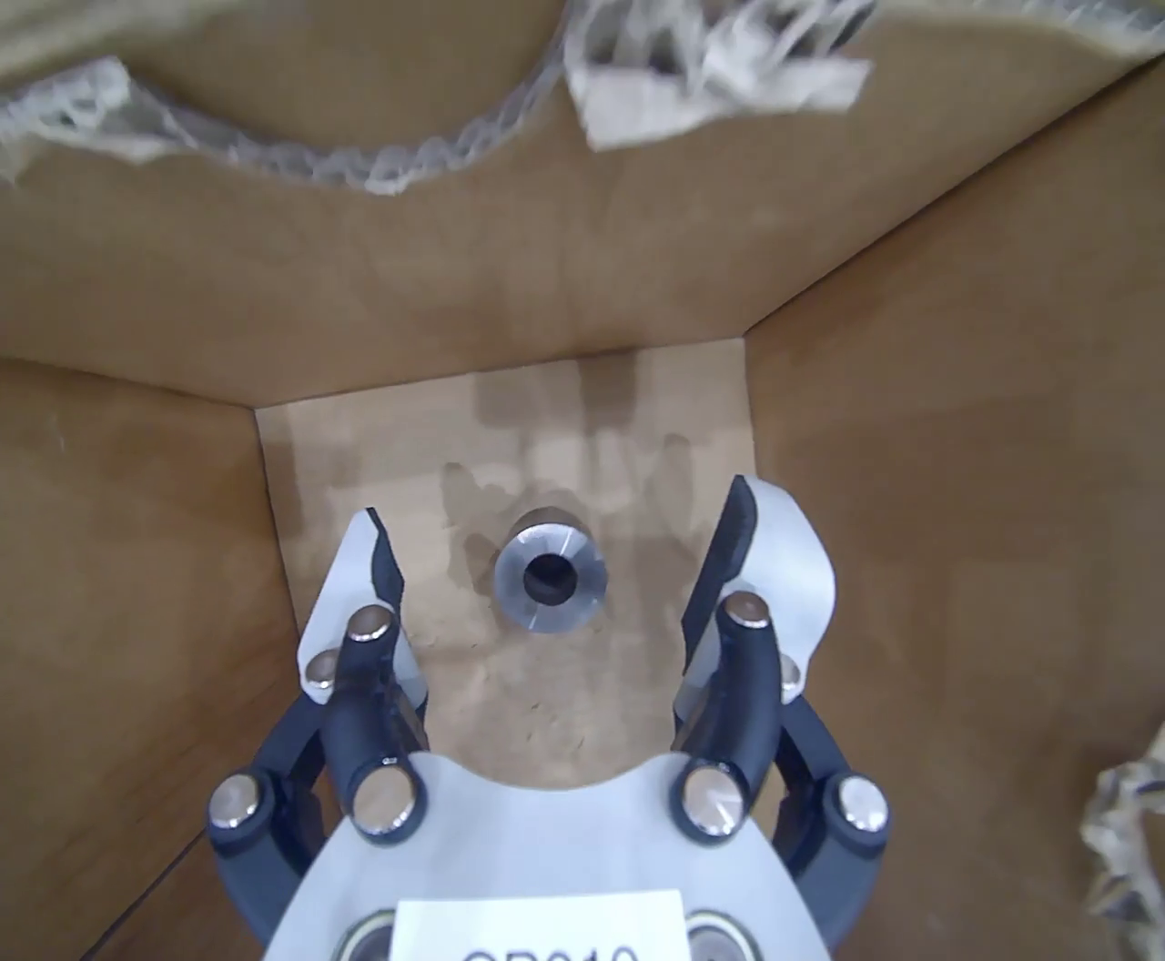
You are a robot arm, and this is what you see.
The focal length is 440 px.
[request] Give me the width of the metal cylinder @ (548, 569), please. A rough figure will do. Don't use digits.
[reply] four centimetres
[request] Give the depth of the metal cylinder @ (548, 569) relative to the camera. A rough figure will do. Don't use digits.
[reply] sixteen centimetres
